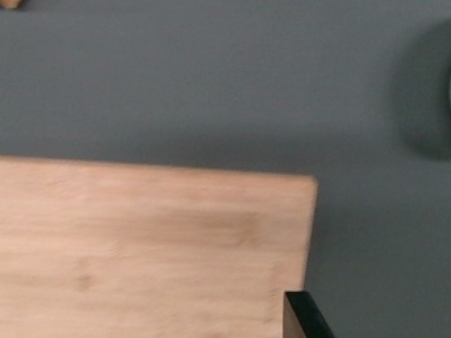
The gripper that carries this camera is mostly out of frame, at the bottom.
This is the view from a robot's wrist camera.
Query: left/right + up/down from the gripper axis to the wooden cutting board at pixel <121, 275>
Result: 0.036m left, then 0.107m down.
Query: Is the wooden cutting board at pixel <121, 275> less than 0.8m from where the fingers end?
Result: Yes.
